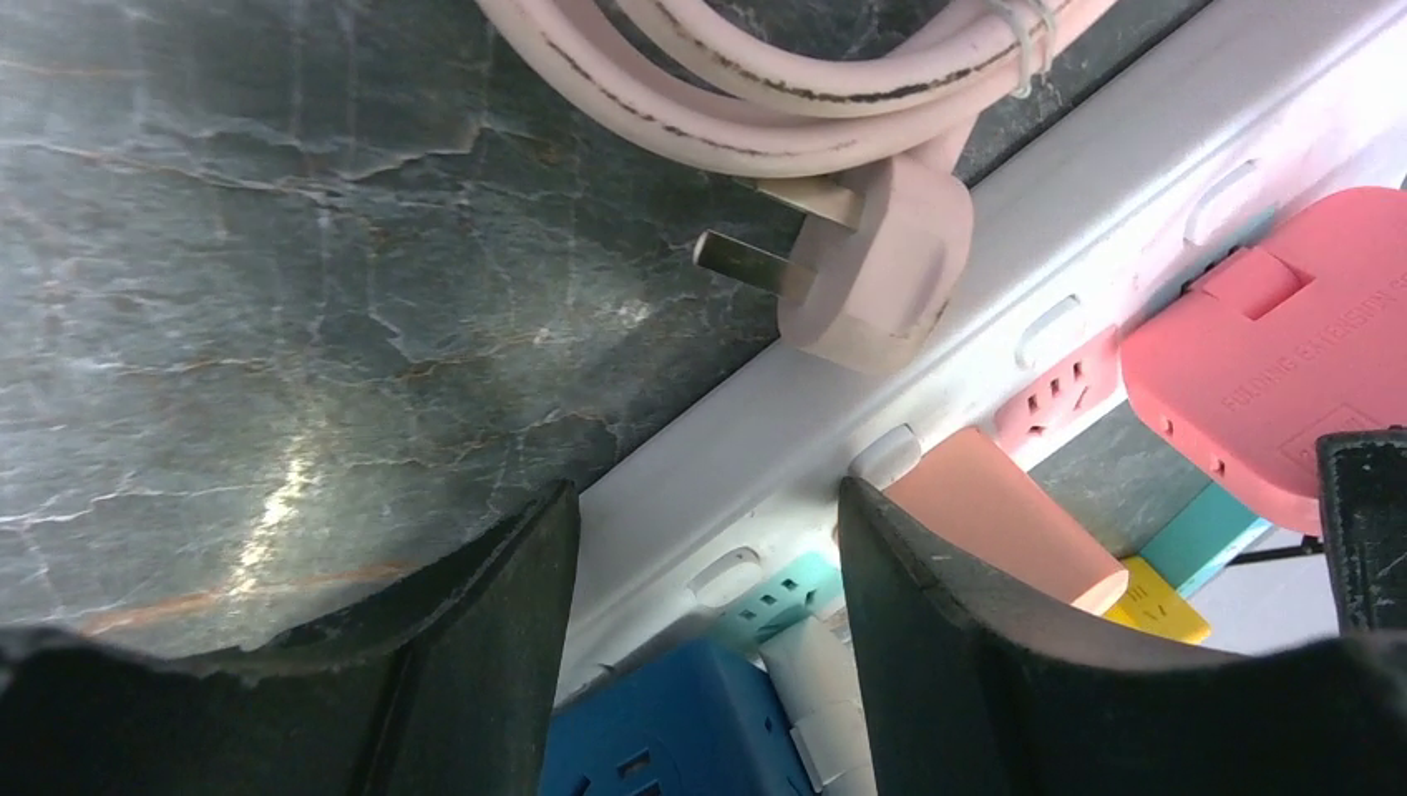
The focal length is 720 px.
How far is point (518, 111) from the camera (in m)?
0.099
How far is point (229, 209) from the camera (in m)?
0.091
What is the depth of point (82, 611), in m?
0.122
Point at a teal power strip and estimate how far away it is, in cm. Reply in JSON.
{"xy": [1213, 529], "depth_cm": 42.4}
